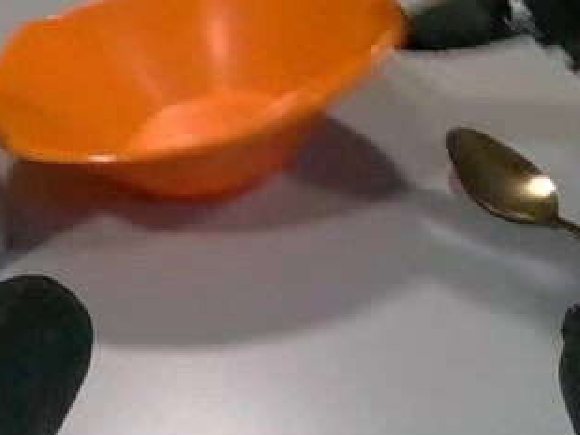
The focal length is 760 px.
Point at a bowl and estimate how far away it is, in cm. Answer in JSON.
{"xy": [183, 86], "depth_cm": 39.0}
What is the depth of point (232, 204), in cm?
33.5
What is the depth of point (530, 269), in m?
0.300
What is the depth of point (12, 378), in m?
0.078
